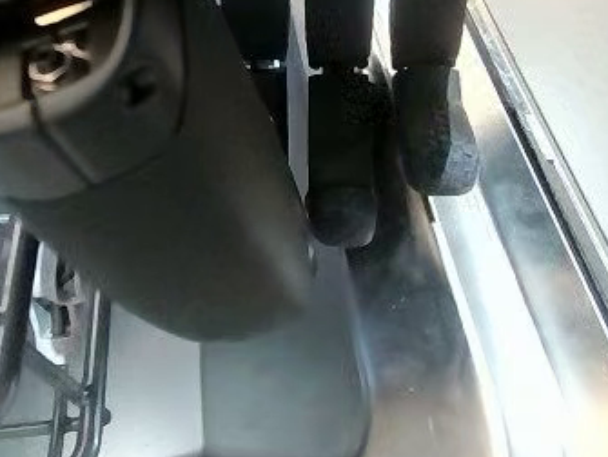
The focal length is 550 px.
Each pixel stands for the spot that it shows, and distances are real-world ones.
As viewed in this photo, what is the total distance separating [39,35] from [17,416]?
0.153 m

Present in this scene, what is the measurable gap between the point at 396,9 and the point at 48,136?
0.286 ft

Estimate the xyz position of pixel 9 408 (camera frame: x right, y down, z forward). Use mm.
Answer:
(-79, 48, 151)

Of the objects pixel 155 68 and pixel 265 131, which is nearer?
pixel 155 68

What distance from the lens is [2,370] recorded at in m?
0.135

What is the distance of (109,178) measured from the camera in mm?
57

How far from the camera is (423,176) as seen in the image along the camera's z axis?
12.2cm

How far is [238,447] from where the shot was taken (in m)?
0.168

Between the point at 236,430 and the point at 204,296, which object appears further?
the point at 236,430

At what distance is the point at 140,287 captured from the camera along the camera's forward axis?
0.076 meters

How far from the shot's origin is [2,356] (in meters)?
0.135

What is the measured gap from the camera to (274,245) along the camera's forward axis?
8.3 centimetres

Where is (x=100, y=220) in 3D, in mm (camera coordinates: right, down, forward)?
(-23, -1, 63)

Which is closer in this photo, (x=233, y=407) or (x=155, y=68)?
(x=155, y=68)

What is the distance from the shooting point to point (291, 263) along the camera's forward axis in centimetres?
9.0
